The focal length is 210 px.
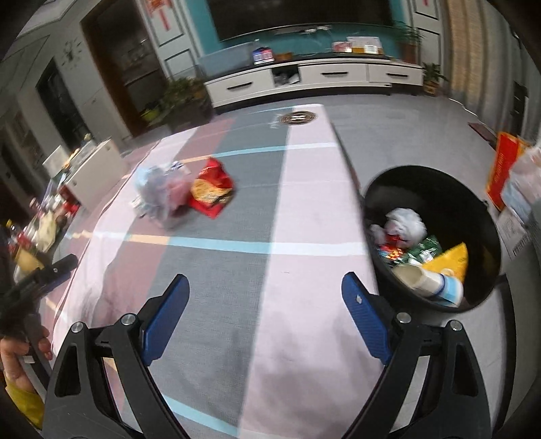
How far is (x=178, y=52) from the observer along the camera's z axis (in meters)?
1.477

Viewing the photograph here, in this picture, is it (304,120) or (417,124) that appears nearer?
(304,120)

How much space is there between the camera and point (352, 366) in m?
0.138

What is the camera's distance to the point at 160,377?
6.22 inches

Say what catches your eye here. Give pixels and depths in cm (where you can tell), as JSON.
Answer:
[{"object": "crumpled white bag", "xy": [405, 221], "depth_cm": 29.3}, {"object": "clear bag", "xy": [162, 192]}, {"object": "black trash bin", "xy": [422, 182], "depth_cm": 26.2}, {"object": "TV cabinet", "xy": [314, 78], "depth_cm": 145.7}, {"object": "paper cup", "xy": [429, 279], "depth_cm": 14.5}]

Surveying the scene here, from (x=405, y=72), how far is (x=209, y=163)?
6.726 ft

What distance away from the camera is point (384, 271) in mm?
176

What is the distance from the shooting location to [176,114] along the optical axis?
159.2 cm

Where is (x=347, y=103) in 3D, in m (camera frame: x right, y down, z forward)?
(0.655, -0.956, 1.428)

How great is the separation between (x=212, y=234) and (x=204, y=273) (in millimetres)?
58

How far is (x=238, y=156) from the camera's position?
1.263 ft

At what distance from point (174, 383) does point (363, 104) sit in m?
1.872

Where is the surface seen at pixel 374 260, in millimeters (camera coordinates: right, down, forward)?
(109, 42, 192)

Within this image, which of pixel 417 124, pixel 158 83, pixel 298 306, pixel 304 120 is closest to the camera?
pixel 298 306

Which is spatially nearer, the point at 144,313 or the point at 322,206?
the point at 144,313

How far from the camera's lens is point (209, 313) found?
7.96 inches

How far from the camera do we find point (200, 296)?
218 millimetres

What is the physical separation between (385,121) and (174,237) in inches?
57.64
